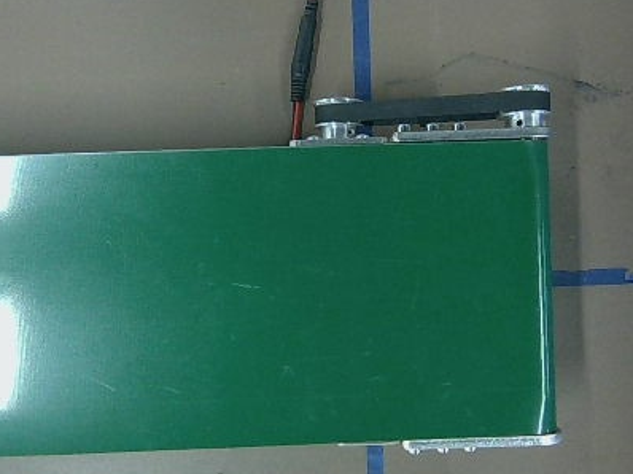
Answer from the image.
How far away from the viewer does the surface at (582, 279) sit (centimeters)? About 43.3 cm.
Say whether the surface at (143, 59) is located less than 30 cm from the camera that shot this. No.
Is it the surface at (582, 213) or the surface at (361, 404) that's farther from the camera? The surface at (582, 213).
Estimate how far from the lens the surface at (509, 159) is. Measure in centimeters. About 36.7 cm.
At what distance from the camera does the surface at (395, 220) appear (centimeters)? About 37.0 cm.
